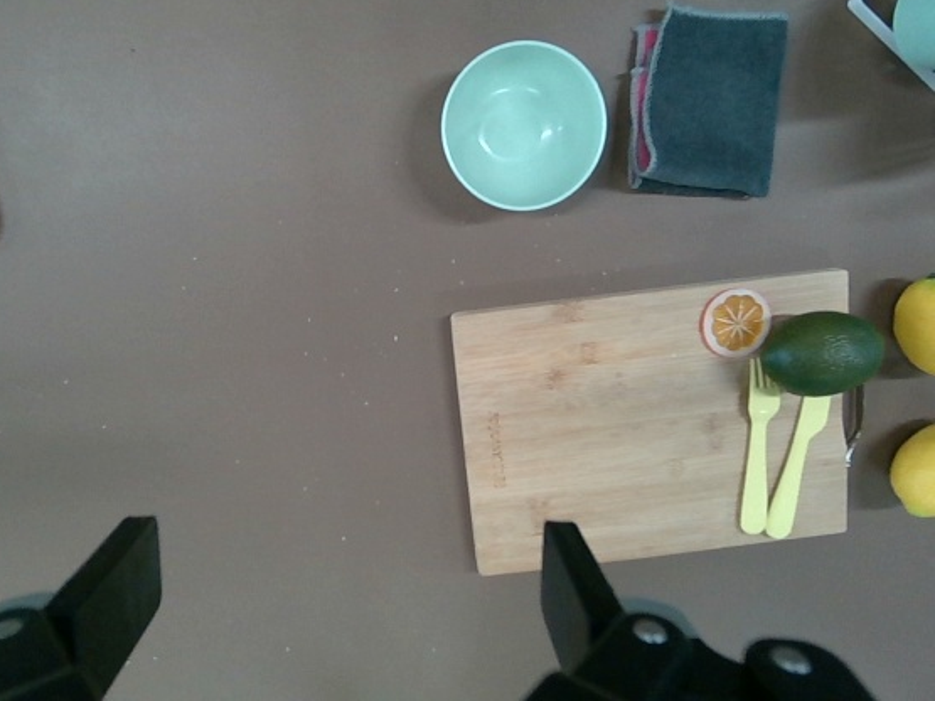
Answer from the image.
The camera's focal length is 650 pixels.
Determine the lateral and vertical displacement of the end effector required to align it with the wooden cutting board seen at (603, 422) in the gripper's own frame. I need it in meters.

0.185 meters right, 0.087 meters down

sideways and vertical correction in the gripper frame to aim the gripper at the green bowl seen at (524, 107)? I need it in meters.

0.110 meters right, 0.167 meters up

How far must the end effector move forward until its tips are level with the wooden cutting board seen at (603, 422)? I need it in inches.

14.7 inches

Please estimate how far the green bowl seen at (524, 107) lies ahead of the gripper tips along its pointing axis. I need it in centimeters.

35.5 centimeters

